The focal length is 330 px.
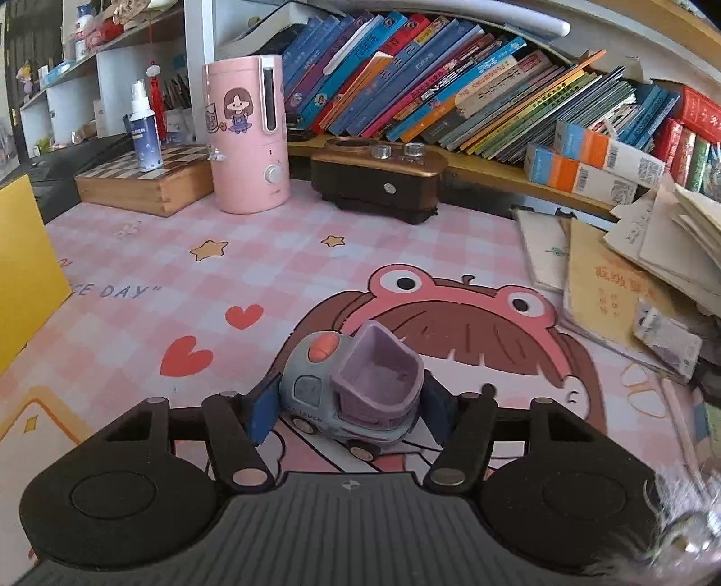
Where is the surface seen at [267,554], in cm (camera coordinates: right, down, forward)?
(-1.2, 3.7, 3.8)

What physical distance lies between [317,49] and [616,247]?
44.1 centimetres

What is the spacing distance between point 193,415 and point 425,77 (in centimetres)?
43.2

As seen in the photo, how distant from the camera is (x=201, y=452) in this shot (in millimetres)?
123

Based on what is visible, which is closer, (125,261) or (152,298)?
(152,298)

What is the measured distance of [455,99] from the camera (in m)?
0.355

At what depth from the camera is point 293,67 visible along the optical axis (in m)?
0.396

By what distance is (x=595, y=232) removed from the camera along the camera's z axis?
0.918 feet

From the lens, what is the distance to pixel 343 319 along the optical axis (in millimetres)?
206

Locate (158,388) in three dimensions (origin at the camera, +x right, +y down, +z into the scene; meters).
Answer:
(-0.104, 0.049, 0.161)

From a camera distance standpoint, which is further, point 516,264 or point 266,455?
point 516,264

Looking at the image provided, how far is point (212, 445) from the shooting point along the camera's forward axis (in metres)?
0.066

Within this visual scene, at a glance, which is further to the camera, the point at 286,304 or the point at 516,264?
the point at 516,264

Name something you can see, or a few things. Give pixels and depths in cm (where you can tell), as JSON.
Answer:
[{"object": "frog hat", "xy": [451, 316], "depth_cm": 20.9}, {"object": "toy truck", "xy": [356, 388]}]

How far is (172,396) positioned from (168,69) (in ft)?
2.957

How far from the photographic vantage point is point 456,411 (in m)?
0.093

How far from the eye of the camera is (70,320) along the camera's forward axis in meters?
0.199

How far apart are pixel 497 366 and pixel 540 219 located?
0.747 feet
